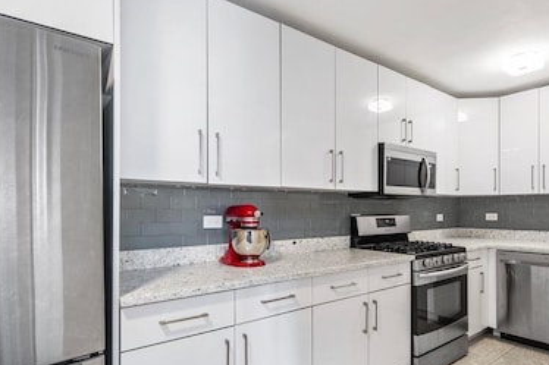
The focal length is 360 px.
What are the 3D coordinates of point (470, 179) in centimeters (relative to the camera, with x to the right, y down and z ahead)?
(206, -2, 356)

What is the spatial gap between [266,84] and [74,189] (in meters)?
1.27

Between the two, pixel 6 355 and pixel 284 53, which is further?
pixel 284 53

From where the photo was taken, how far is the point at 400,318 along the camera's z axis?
2343mm

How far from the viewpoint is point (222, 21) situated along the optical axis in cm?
206

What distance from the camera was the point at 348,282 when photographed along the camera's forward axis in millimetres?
2094

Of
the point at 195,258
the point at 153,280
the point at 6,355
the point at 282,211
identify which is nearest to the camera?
the point at 6,355

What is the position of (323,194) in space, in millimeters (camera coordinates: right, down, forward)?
(415, 109, 2867)

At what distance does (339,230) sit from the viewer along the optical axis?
2.92 metres

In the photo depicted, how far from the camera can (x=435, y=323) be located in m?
2.52

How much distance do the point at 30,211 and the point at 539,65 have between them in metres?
3.36

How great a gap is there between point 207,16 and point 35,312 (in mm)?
1573

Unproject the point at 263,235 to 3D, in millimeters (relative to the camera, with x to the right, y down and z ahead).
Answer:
(-49, 311, 2034)

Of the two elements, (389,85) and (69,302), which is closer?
(69,302)

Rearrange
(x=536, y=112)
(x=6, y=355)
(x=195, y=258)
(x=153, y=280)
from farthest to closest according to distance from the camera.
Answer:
(x=536, y=112) > (x=195, y=258) > (x=153, y=280) > (x=6, y=355)

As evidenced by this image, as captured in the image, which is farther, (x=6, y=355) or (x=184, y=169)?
(x=184, y=169)

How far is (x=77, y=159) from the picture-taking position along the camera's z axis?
130 cm

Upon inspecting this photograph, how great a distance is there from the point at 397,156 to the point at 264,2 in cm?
147

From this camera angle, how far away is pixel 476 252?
3067mm

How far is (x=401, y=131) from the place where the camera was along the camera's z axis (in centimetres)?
299

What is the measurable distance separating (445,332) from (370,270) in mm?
1019

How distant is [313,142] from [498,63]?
6.04ft

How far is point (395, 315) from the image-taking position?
232 cm
